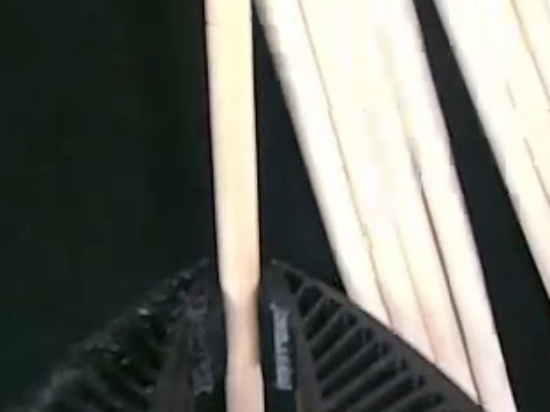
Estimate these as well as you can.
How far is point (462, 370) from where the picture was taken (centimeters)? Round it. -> roughly 15cm
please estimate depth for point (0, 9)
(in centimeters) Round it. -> roughly 12cm
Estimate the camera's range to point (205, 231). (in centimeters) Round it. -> roughly 13cm
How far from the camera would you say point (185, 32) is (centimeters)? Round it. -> roughly 13cm
